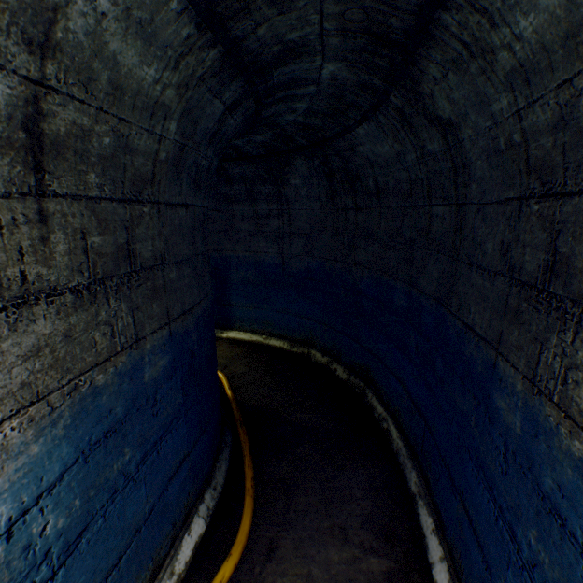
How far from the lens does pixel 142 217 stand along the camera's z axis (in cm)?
146

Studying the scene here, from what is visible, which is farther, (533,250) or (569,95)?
(533,250)

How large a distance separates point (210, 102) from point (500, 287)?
1.75 metres

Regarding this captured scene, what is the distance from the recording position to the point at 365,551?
203 cm

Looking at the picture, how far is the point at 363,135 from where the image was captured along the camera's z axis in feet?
8.78

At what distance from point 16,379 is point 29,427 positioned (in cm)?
18

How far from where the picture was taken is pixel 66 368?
1115 mm

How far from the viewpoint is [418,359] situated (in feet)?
8.18

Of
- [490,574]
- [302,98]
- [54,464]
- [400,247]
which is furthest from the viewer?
[400,247]

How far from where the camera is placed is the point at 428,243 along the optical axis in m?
2.29

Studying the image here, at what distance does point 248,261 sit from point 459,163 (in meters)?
3.75

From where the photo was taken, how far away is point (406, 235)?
2678 mm

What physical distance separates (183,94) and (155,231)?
67 cm

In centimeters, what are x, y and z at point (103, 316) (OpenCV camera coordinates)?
(-80, 10, 127)

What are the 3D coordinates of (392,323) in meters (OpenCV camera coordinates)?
(1.03, 0.32, 3.02)

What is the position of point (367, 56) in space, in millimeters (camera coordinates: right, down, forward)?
(417, -1285, 1618)

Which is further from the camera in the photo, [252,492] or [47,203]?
[252,492]

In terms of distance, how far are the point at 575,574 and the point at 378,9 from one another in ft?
6.87

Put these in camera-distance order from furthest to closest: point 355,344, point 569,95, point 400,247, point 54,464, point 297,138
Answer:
point 355,344
point 297,138
point 400,247
point 54,464
point 569,95

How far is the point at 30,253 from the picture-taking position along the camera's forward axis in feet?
3.16

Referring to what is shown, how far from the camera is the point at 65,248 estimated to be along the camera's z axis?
3.55ft

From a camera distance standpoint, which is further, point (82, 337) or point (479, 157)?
point (479, 157)

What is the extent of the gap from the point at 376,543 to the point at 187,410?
62.9 inches
